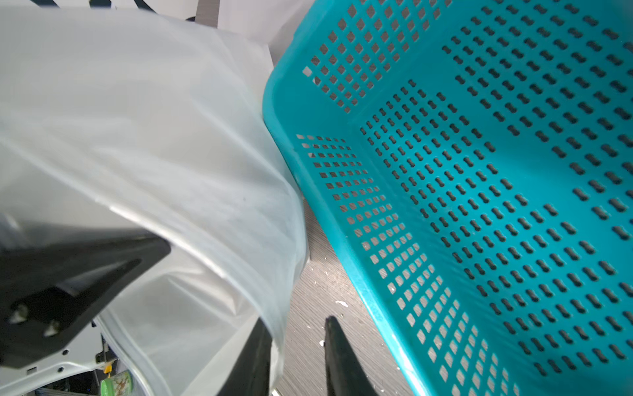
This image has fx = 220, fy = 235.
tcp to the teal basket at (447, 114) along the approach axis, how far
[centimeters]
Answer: 15.6cm from the fingertips.
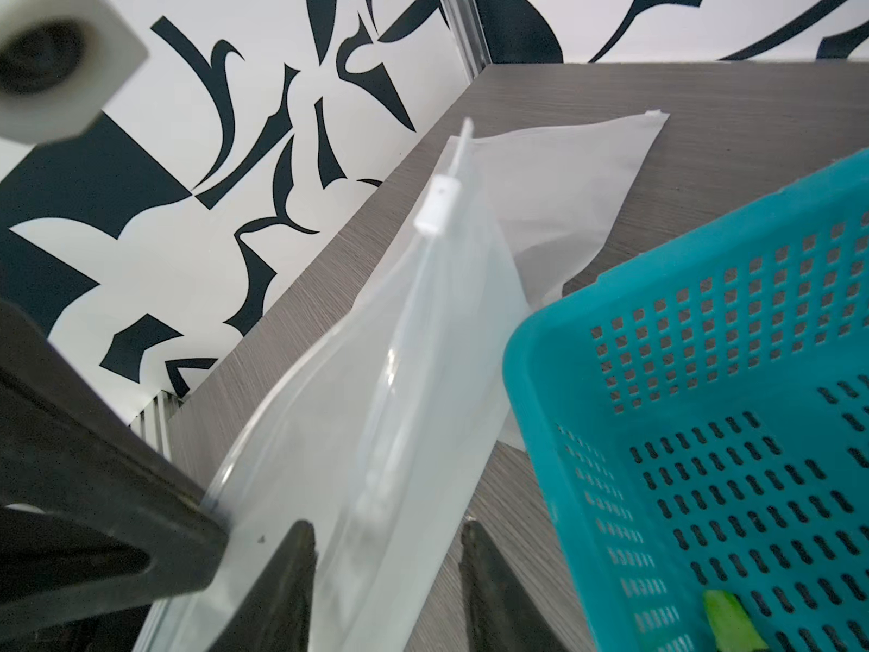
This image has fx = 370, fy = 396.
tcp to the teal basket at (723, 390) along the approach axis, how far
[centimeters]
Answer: 12.0cm from the fingertips.
